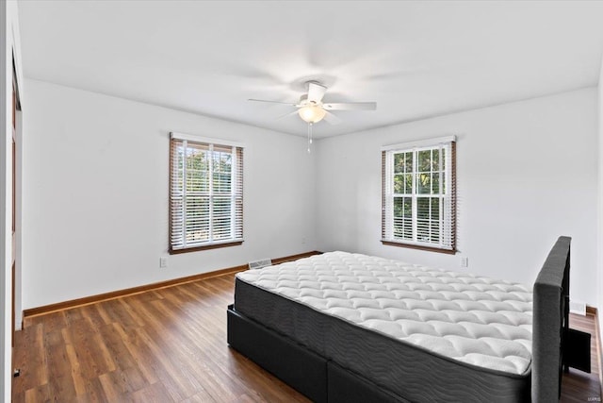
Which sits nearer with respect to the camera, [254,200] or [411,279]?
[411,279]

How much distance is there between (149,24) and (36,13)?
712 millimetres

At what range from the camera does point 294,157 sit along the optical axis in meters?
5.88

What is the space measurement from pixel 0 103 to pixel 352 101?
3.27 metres

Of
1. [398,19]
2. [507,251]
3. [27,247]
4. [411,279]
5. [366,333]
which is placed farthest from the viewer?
[507,251]

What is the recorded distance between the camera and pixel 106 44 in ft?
7.91

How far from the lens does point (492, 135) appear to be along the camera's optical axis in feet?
12.9

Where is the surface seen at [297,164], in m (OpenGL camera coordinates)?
(-0.08, 0.73, -5.95)

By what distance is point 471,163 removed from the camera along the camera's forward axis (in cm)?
415

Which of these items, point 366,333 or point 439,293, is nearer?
point 366,333

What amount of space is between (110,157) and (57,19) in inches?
72.8

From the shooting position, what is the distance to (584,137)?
330 centimetres

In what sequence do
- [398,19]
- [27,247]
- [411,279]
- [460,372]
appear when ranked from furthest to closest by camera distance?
[27,247], [411,279], [398,19], [460,372]

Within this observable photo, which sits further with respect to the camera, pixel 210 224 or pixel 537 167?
pixel 210 224

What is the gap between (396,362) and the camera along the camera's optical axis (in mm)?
1495

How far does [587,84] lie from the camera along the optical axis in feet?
10.4

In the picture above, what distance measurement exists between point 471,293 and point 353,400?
3.85 ft

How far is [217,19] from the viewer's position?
2.06 meters

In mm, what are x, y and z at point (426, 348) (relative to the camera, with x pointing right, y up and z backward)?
(590, -694, -1419)

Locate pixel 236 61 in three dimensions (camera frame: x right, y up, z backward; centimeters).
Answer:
(-59, 125, -269)

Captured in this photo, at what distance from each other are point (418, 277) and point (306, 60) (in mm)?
2127

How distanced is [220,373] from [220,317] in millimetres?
1018

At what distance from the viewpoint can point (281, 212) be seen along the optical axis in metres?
5.67
